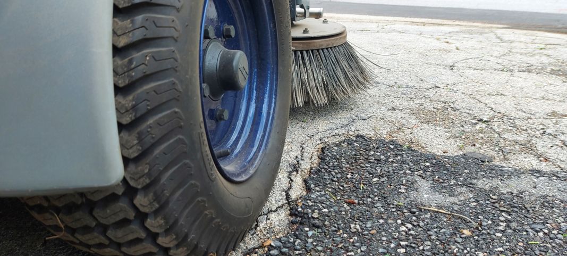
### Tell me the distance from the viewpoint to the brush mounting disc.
1.72 m

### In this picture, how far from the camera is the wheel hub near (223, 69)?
1.11 m

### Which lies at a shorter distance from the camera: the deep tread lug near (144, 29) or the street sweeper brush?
the deep tread lug

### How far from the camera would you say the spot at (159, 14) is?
0.90 m

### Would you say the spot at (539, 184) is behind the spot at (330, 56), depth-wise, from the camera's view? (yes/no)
no

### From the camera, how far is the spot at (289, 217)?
1.25 m

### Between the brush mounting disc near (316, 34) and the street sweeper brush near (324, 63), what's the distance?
0.08 m

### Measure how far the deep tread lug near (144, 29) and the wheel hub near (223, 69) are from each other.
0.24 m

